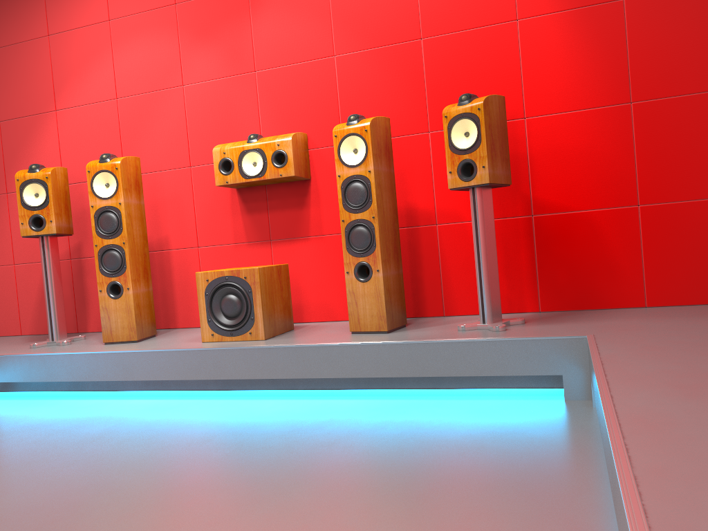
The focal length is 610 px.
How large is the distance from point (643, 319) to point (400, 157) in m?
1.48

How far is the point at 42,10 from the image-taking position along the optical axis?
4095mm

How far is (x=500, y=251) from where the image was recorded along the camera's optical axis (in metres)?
3.22

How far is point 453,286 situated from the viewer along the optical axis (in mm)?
3306

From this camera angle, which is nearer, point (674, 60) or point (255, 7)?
point (674, 60)

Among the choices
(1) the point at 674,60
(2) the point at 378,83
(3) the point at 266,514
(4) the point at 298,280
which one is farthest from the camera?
(4) the point at 298,280

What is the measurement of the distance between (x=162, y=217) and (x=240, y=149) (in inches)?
32.2

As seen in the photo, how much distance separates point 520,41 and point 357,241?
4.41 feet

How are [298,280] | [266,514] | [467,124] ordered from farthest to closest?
[298,280]
[467,124]
[266,514]

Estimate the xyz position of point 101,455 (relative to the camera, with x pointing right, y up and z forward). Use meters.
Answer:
(-0.91, -0.68, 2.20)

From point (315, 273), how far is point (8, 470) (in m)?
1.86

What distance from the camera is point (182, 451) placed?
2.16 meters

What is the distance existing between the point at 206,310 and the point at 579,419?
1838mm

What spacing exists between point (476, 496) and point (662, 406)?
1.68 feet

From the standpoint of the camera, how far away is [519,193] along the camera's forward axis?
3.17 metres

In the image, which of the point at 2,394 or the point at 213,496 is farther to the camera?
the point at 2,394

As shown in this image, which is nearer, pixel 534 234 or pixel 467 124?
pixel 467 124

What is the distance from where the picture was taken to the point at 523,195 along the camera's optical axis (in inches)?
125

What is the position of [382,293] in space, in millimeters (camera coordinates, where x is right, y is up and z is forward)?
(134, -131, 2871)

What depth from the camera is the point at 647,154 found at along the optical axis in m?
2.97

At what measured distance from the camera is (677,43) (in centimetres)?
290

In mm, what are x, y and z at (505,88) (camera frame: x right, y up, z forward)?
(783, 911, 3163)

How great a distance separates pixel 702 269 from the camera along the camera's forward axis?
2918mm
